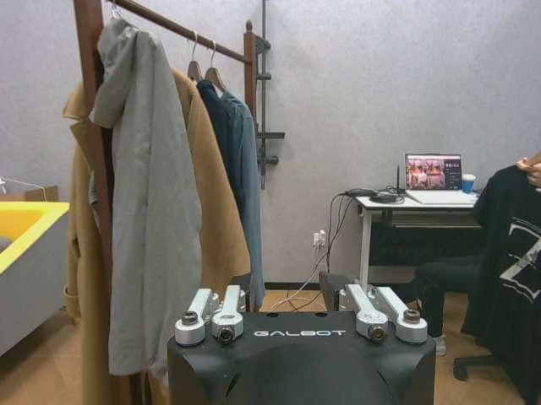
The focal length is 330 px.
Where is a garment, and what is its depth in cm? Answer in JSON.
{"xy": [156, 208], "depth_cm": 55.3}
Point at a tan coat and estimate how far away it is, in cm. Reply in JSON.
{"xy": [224, 251], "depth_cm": 67.0}
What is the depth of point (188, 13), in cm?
206.1
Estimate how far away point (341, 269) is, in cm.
235.2
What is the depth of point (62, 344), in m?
1.772
